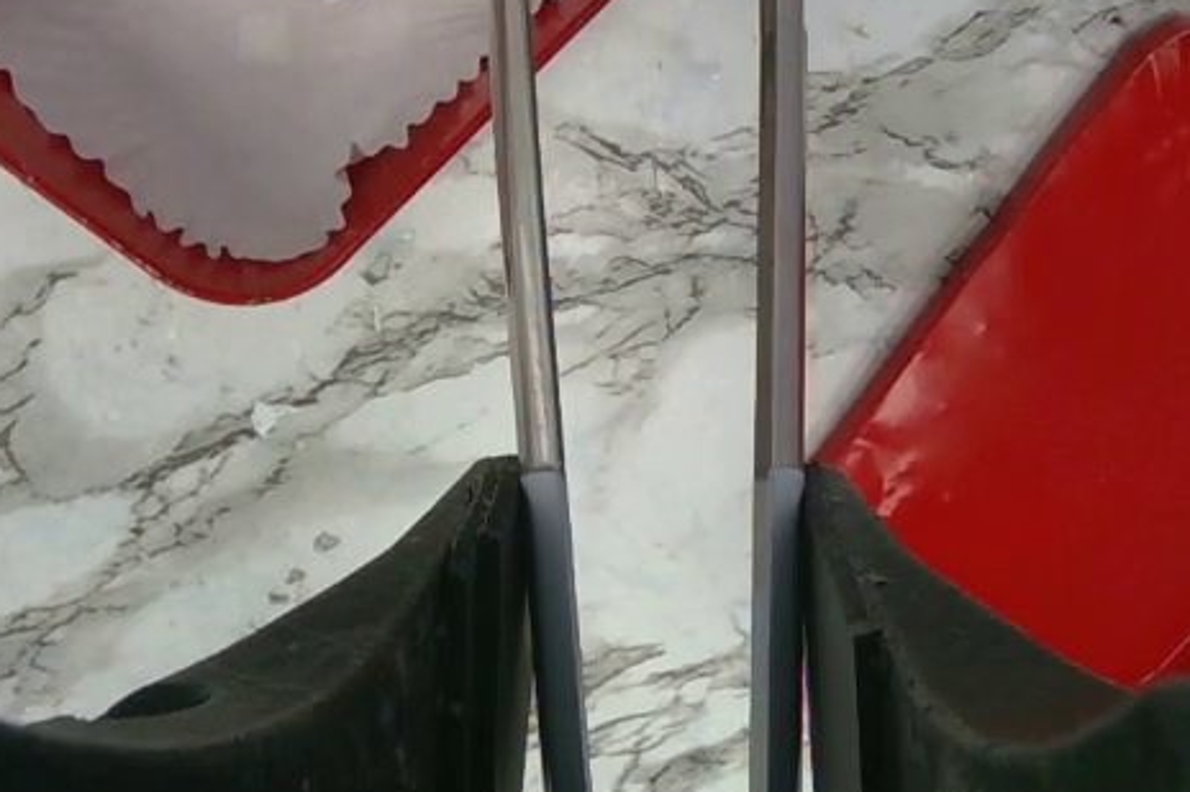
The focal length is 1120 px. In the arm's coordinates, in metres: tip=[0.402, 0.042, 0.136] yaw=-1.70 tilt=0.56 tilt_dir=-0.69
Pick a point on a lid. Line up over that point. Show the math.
Lid: at (1155, 339)
Where the gripper would land: (522, 232)
Gap right in the picture ≈ 0.182 m
Gap up in the picture ≈ -0.053 m
Picture right, in the arm's axes = (cos(yaw), sin(yaw)) = (cos(-1.70), sin(-1.70)) = (-0.129, -0.992)
Picture up, in the arm's axes = (-sin(yaw), cos(yaw)) = (0.992, -0.129)
Move = gap right × picture right + gap up × picture up = 0.182 × (-0.129, -0.992) + (-0.053) × (0.992, -0.129) = (-0.076, -0.174) m
New position = tip + move = (0.402, 0.042) + (-0.076, -0.174) = (0.326, -0.132) m
Distance to move = √((-0.076)² + (-0.174)²) = 0.190 m
Already lined up (within 0.02 m)? 0.190 ≥ 0.02, so no
